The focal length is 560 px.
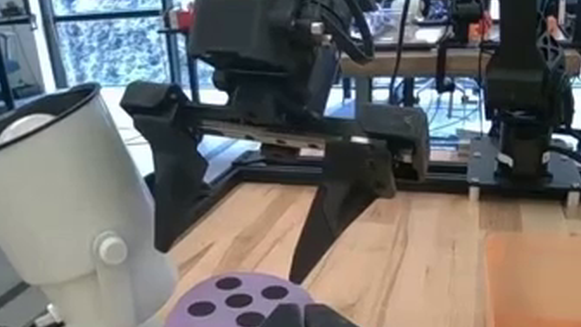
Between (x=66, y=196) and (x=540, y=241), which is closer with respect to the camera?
(x=66, y=196)

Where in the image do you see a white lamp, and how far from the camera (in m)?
(73, 237), 0.331 m

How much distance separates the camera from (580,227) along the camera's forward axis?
0.602m

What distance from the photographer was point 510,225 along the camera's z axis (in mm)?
610

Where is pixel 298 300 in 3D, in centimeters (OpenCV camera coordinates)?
(0.4, 8.2, 33.1)

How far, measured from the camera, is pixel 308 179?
76.9cm

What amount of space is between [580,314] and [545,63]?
300 mm

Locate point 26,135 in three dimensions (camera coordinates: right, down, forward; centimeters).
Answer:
(-15.0, -1.6, 31.2)

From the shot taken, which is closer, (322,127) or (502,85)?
(322,127)

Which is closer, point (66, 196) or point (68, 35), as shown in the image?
point (66, 196)

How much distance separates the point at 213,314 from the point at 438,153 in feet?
1.917

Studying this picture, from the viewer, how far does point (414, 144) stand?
28.5 centimetres

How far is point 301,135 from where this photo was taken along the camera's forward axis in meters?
0.322

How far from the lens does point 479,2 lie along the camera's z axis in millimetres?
1841

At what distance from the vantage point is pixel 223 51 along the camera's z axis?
10.92 inches

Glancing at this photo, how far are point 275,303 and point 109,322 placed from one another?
0.115 metres

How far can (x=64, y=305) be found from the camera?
14.13 inches
